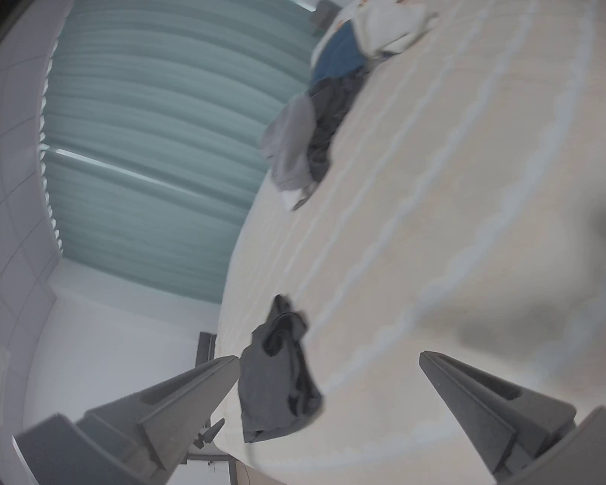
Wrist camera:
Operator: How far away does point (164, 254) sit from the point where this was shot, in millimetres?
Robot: 2030 mm.
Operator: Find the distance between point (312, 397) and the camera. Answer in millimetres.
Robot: 184 mm, roughly.
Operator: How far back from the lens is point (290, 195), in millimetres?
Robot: Looks like 409 mm.
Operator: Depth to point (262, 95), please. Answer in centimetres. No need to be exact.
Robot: Around 125 cm.
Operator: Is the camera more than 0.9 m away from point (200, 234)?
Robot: Yes
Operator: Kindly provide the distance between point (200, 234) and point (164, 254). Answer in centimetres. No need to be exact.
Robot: approx 57 cm
